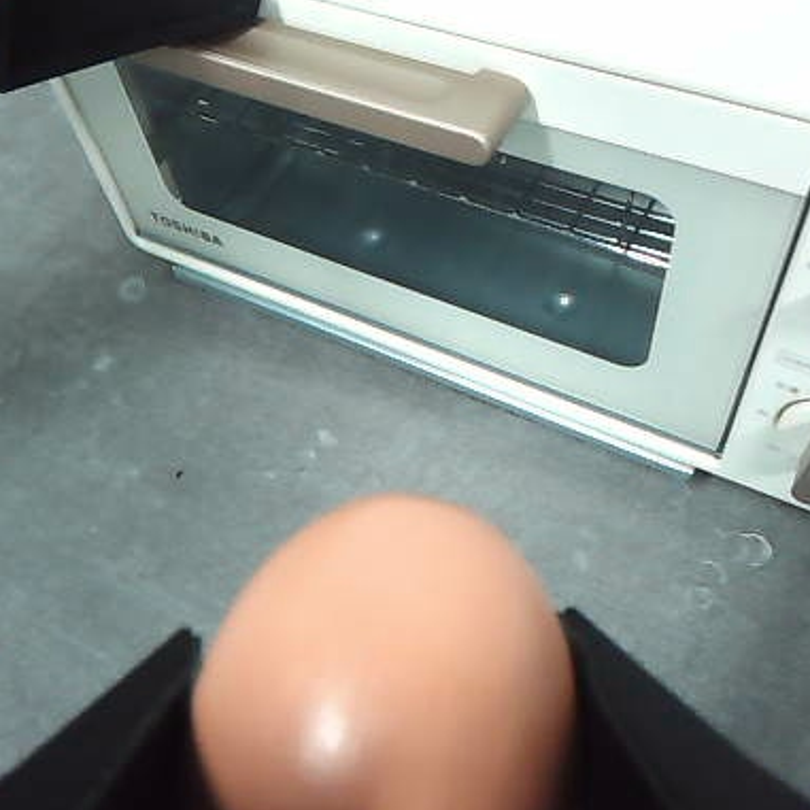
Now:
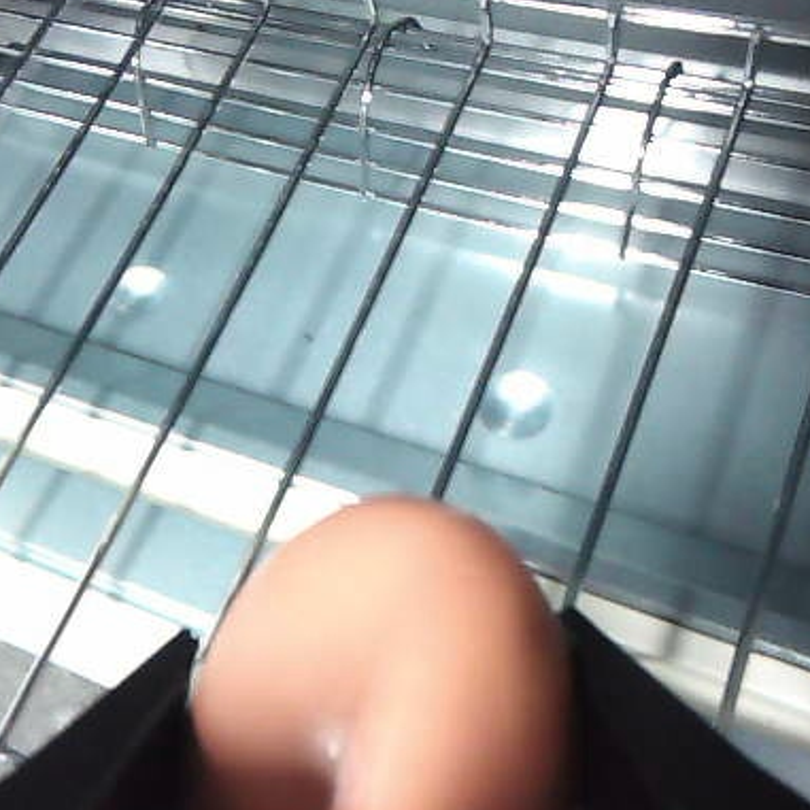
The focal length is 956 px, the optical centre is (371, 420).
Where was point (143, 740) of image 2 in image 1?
on the gripper
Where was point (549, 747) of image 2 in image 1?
on the gripper
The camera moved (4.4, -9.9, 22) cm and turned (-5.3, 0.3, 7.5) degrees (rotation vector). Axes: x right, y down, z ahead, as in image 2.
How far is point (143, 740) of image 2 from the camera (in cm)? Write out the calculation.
Match in image 1: it moves with the camera, so can't triangulate
Depth by eye: about 9.1 cm
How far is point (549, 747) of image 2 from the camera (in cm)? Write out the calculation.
Match in image 1: it moves with the camera, so can't triangulate
Depth by eye: about 8.8 cm
